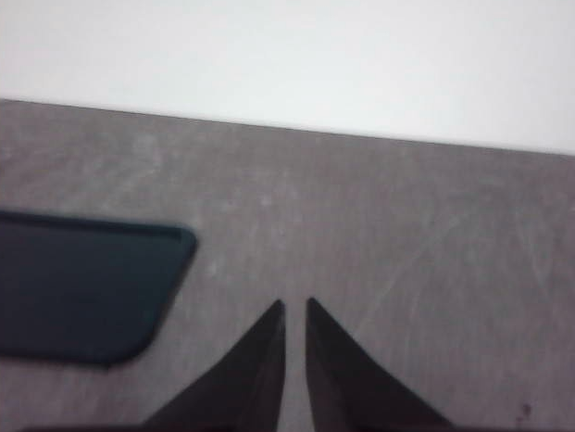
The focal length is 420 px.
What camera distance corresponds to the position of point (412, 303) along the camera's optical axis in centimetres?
33.7

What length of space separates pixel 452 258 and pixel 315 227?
13.6 cm

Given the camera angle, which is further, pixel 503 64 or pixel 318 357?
pixel 503 64

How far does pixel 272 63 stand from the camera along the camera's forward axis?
0.650 m

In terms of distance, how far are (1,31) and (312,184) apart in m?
0.565

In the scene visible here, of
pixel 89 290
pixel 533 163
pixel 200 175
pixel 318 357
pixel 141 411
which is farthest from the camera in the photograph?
pixel 533 163

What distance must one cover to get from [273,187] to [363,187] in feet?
0.374

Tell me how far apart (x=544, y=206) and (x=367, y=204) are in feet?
0.755

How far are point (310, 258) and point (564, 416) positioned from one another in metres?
0.213

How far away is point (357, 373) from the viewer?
81mm

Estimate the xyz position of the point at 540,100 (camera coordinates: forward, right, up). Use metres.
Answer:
(0.638, 0.388, 0.177)

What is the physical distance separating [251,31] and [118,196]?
339mm

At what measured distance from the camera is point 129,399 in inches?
9.61

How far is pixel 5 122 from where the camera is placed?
61.7 centimetres

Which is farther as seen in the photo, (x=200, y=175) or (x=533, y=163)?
(x=533, y=163)

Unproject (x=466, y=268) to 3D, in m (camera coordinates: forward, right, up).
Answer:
(0.385, 0.165, -0.048)

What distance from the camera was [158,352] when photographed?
0.902ft

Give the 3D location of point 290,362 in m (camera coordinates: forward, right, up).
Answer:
(0.275, 0.002, -0.096)

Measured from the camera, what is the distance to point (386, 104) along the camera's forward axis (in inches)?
26.13

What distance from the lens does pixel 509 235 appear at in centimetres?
44.6

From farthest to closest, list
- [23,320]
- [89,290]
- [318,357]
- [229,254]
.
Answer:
[229,254] → [89,290] → [23,320] → [318,357]

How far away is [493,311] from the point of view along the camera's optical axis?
0.335 meters

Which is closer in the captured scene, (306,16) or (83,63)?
(306,16)
